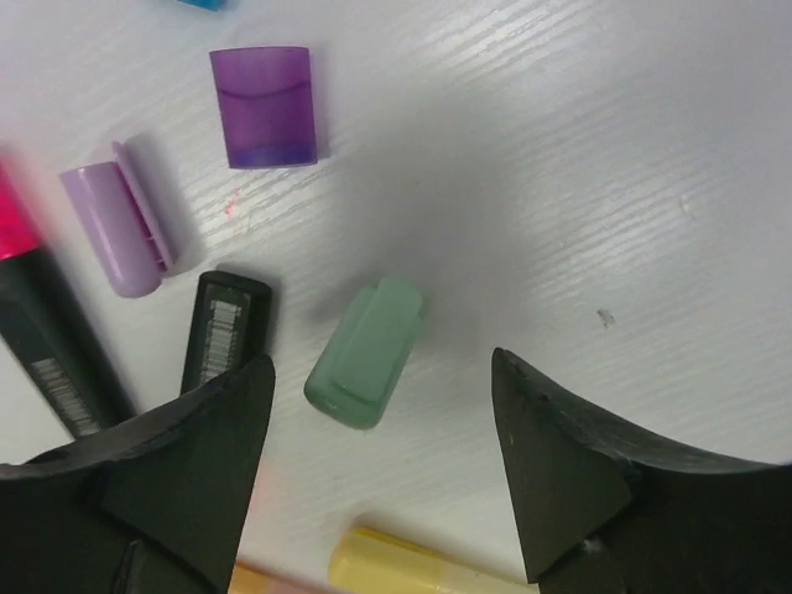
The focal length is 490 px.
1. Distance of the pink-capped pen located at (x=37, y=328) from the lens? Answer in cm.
15.9 centimeters
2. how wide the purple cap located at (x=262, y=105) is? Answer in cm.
2.6 centimeters
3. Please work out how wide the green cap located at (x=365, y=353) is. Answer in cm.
2.4 centimeters
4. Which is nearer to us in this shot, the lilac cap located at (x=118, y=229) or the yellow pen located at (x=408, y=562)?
The lilac cap
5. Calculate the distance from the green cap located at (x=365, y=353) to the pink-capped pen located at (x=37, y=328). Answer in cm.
10.9 centimeters
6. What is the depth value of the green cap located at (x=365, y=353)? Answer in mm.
151 millimeters
